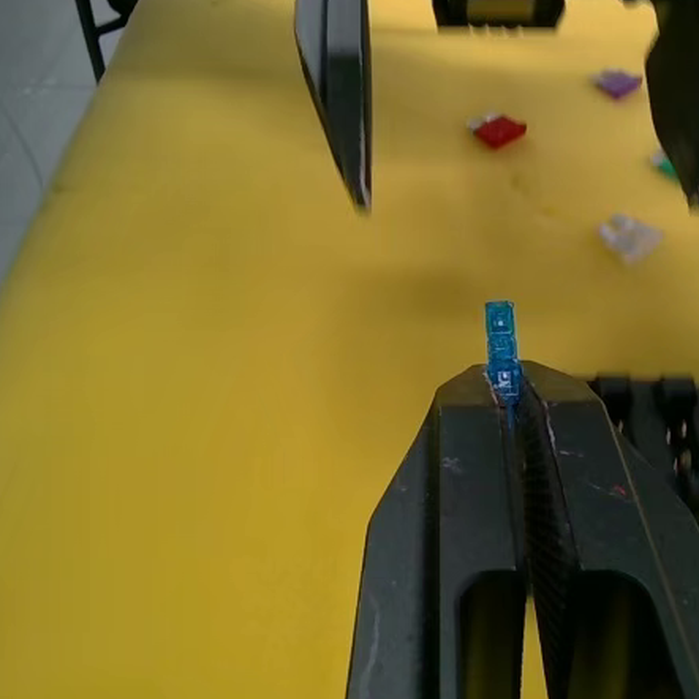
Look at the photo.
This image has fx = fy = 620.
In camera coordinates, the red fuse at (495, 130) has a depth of 23.5 cm.
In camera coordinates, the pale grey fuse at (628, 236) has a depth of 20.6 cm.
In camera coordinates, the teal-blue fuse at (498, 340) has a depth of 10.2 cm.
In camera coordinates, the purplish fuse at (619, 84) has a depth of 25.9 cm.
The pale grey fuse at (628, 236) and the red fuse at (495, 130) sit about 6.8 cm from each other.
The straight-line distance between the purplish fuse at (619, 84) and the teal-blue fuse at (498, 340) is 20.0 cm.
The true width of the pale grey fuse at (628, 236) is 1.9 cm.
